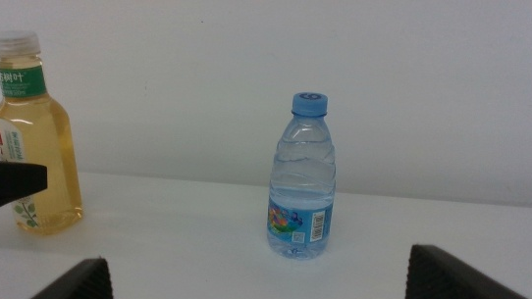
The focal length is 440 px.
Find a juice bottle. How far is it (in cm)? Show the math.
Location: (33, 147)
Edge pixels: (11, 32), (54, 233)
Size in pixels = √((54 − 11)² + (233 − 32)²) = 206 px
Physical size ≈ 21.1 cm
Depth = focal length × physical size ÷ size in pixels = 440 × 21.1 ÷ 206 = 45.1 cm
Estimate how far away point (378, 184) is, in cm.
66.7
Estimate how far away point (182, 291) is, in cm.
41.3
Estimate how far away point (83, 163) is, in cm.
70.0
